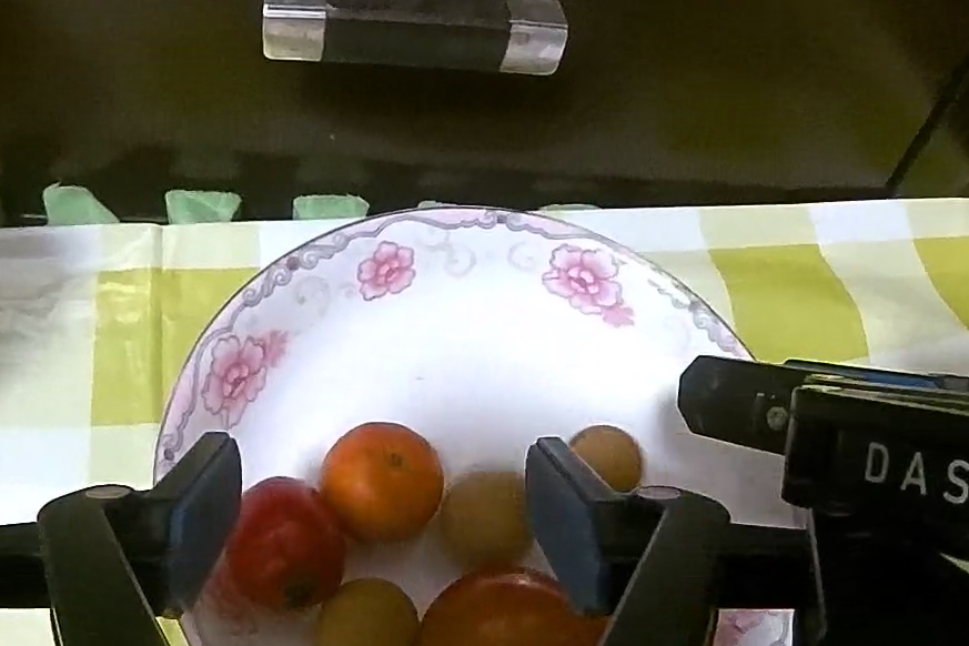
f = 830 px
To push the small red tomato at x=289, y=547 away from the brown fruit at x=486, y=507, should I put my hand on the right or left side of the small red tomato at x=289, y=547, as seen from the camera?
Right.
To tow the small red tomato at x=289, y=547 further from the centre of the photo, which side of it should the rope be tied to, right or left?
Left.
